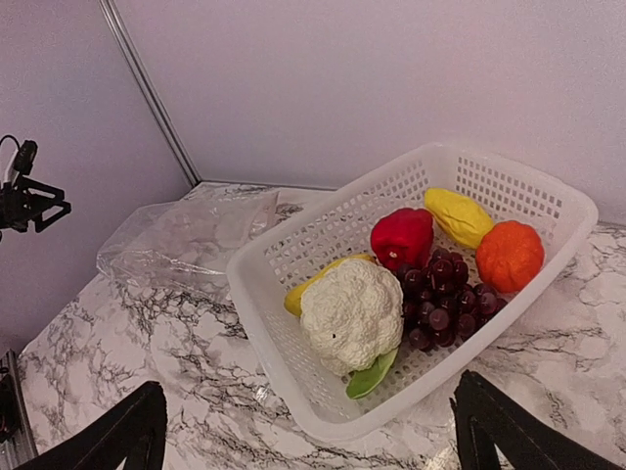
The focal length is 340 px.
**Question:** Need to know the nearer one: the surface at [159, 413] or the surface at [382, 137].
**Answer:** surface at [159, 413]

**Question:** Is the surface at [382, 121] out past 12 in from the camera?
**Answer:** Yes

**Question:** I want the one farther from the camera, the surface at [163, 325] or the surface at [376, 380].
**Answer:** surface at [163, 325]

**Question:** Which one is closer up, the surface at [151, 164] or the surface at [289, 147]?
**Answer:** surface at [289, 147]

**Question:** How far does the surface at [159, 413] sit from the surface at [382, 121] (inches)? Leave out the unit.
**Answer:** 19.8

